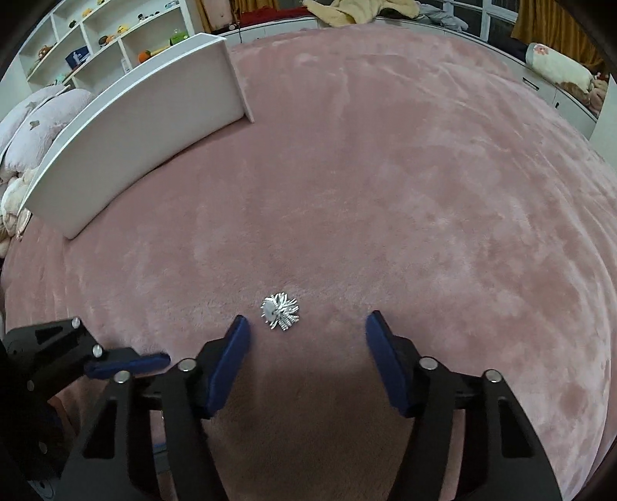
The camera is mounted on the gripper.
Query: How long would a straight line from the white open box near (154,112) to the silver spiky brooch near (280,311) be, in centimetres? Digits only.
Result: 21.2
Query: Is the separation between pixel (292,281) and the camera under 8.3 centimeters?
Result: nope
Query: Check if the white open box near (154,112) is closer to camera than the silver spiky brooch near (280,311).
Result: nope
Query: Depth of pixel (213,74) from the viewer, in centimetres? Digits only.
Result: 15.8
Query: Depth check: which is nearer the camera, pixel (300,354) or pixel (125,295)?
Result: pixel (300,354)
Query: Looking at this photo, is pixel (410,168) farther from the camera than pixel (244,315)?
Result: yep
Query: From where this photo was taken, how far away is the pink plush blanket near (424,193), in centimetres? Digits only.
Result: 14.1
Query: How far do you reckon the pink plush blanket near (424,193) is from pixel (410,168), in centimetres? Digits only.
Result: 2.4
